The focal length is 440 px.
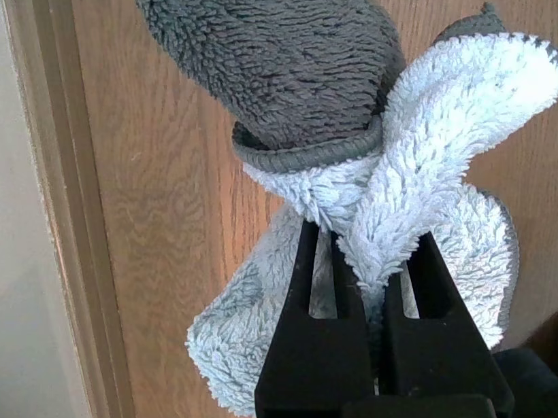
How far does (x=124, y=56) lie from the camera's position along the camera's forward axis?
460 mm

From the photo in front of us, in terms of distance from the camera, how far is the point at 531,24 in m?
0.400

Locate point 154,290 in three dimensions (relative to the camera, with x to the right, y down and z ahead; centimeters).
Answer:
(-15.7, 10.5, 58.4)

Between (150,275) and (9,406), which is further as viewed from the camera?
(150,275)

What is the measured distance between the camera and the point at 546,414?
347mm

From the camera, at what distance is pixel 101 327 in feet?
1.895

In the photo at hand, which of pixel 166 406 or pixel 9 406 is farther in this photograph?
pixel 166 406

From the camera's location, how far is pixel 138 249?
1.833ft

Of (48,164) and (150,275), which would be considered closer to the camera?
(48,164)

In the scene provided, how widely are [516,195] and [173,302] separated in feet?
1.444

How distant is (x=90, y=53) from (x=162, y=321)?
1.120 ft

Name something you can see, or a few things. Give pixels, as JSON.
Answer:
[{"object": "cloth", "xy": [362, 125]}]

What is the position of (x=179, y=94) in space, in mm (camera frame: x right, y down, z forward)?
(-102, -120, 471)

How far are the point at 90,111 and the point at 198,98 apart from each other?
0.387ft

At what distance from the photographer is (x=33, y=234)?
0.458 meters

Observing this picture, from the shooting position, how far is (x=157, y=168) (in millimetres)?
510

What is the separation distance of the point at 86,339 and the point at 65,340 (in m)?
0.027

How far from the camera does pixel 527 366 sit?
413 millimetres
